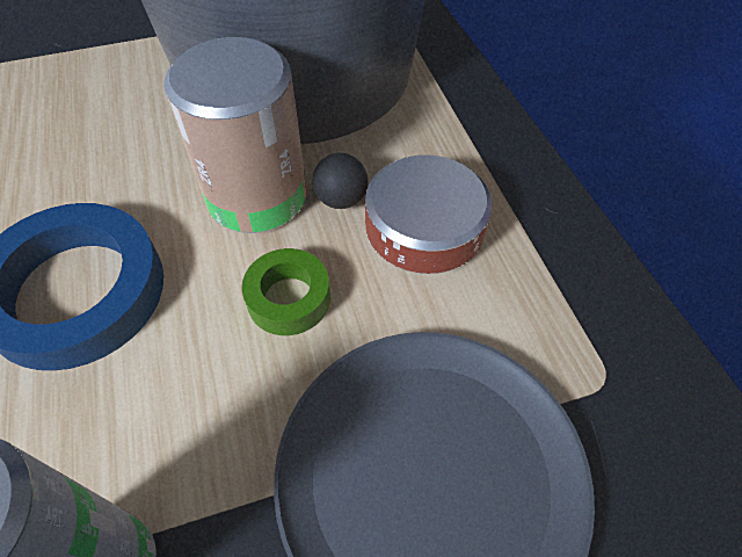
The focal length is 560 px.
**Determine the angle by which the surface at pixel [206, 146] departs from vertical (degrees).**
0

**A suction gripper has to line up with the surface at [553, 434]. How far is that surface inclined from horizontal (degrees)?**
26

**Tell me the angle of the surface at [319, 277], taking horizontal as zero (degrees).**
0

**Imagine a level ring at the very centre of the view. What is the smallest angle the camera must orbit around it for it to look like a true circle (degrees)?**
34

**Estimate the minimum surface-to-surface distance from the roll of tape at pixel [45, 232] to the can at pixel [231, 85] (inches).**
1.8

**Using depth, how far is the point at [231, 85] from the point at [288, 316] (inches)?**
5.4

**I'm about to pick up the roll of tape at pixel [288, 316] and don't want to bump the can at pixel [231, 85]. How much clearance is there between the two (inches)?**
1.2

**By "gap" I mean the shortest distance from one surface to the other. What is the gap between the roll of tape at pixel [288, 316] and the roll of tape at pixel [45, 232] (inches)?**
2.3

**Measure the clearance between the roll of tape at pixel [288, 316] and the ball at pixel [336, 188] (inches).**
1.8

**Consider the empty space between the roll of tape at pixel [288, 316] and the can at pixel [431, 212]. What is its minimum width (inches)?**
1.6

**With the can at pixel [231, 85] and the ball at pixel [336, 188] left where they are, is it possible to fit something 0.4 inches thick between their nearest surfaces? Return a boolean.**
false

